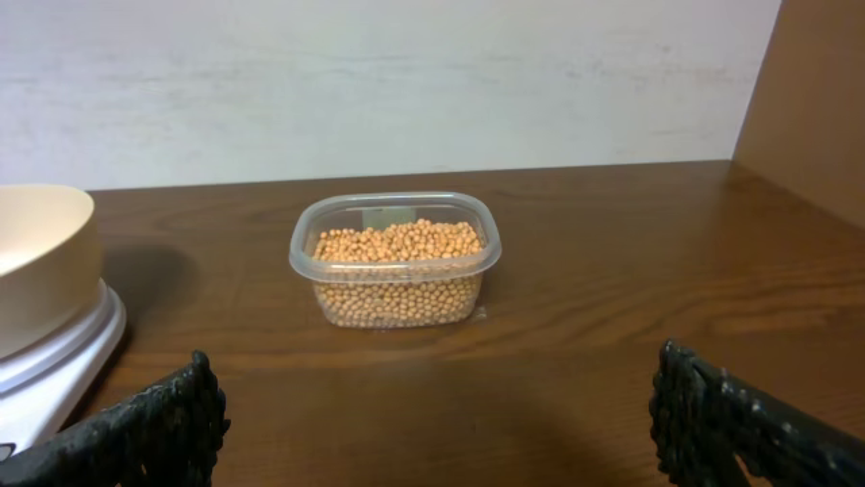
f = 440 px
With pixel columns counted from the left edge, is the scale at pixel x=49, y=371's column minus the centre column positive or negative?
=> negative
Splitting the image down the middle, would the right piece hold less or more of the scale at pixel x=49, y=371 than the left piece?
=> less
If the photo were rotated 180 degrees, which side would the bowl at pixel x=46, y=229 end up on, left or right?
=> right
